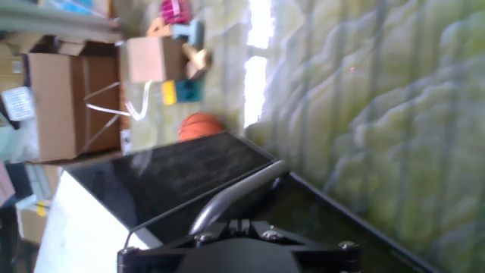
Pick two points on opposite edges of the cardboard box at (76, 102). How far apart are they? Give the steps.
Actual span ≈ 45.8 cm
Edges: (71, 56), (82, 152)
Span in the image = sqrt((82 - 71)^2 + (152 - 56)^2) = 97 px
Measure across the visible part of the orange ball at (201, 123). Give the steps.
Actual span ≈ 5.4 cm
Edges: (179, 129), (218, 120)
Span in the image = sqrt((218 - 179)^2 + (129 - 120)^2) = 40 px
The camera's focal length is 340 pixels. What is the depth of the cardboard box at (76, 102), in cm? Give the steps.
Depth = focal length * actual span / span in the image = 340 * 45.8 / 97 = 160.5 cm
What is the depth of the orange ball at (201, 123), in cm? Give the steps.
Depth = focal length * actual span / span in the image = 340 * 5.4 / 40 = 45.9 cm
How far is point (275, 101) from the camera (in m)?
0.46
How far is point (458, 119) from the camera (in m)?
0.36
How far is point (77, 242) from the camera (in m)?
0.26
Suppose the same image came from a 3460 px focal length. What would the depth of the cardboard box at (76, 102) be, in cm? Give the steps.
Depth = focal length * actual span / span in the image = 3460 * 45.8 / 97 = 1633.7 cm
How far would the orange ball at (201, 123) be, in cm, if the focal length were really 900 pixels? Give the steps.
Depth = focal length * actual span / span in the image = 900 * 5.4 / 40 = 121.5 cm
